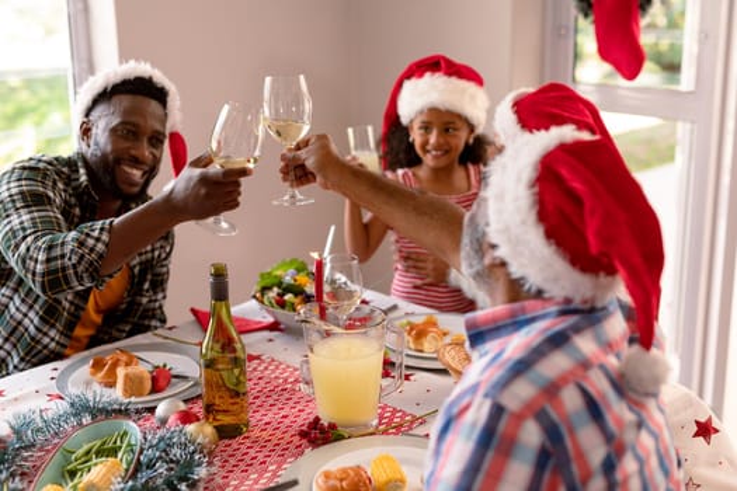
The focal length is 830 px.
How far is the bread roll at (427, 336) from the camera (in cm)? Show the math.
Opposite edges: (404, 332), (449, 332)
True span ≈ 8.8 cm
Span in pixels = 449 - 404 = 45 px
Distance = focal length · true span / span in pixels = 830 · 8.8 / 45 = 162.3 cm
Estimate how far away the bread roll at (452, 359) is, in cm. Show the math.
Opposite edges: (456, 341), (456, 381)
True span ≈ 7.1 cm
Span in pixels = 381 - 341 = 40 px
Distance = focal length · true span / span in pixels = 830 · 7.1 / 40 = 147.3 cm
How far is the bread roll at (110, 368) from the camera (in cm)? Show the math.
Opposite edges: (95, 381), (127, 351)
True span ≈ 8.0 cm
Span in pixels = √((127 - 95)² + (381 - 351)²) = 44 px
Distance = focal length · true span / span in pixels = 830 · 8.0 / 44 = 150.9 cm
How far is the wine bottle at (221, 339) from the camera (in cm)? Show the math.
Opposite edges: (218, 262), (228, 438)
True span ≈ 28.5 cm
Span in pixels = √((228 - 218)² + (438 - 262)²) = 176 px
Distance = focal length · true span / span in pixels = 830 · 28.5 / 176 = 134.4 cm
